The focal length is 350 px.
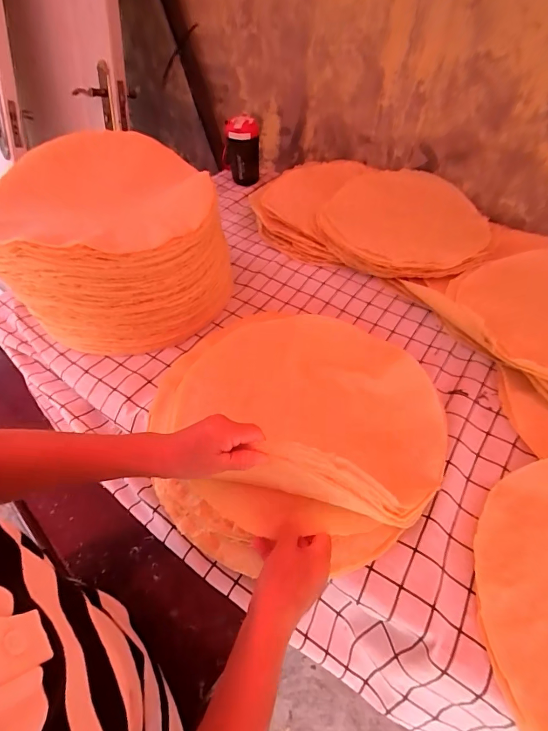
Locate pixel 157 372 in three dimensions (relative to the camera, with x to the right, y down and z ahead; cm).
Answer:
(-19.2, 1.1, 57.9)

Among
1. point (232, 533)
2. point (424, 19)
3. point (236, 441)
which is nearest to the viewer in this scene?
point (236, 441)

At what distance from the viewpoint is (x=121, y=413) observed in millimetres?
534

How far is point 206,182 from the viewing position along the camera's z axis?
1.924ft

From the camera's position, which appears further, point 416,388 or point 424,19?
point 424,19

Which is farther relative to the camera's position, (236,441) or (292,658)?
(292,658)

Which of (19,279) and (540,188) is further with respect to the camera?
(540,188)

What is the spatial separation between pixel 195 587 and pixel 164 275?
413 millimetres

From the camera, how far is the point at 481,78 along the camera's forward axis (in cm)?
71.9

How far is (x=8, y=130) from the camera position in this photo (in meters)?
1.118

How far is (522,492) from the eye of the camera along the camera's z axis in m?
0.437

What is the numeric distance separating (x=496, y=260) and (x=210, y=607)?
2.472ft

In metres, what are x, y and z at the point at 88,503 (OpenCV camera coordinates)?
(-0.257, 0.191, 0.489)

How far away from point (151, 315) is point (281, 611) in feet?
1.430

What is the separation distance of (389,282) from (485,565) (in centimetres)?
48.6

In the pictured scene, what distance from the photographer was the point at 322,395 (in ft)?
1.700

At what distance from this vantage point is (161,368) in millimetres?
587

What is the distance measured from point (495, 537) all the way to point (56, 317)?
2.191 ft

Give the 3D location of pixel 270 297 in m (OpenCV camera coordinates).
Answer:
(-0.006, -0.136, 0.707)

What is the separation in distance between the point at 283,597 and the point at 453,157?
0.962 metres

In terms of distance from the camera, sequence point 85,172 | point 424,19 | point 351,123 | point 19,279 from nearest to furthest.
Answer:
point 19,279 < point 85,172 < point 424,19 < point 351,123

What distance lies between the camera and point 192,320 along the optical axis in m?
0.615

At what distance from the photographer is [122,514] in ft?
1.565
